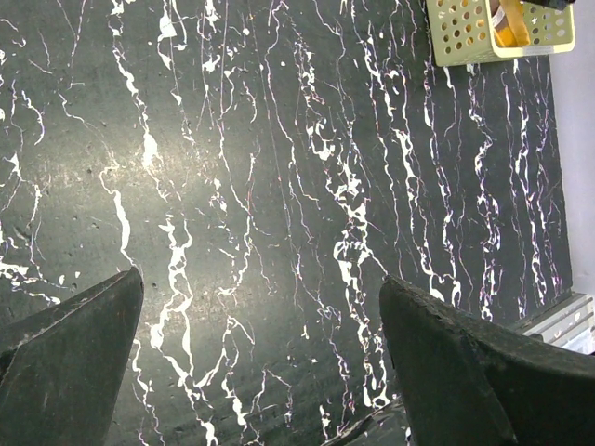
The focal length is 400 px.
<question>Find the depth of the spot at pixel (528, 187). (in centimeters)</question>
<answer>69.0 cm, roughly.</answer>
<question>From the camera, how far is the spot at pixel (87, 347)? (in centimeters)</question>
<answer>Around 10.0 cm.</answer>
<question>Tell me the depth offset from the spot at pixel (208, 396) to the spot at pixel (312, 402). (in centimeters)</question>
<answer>Around 7.0 cm, I think.</answer>
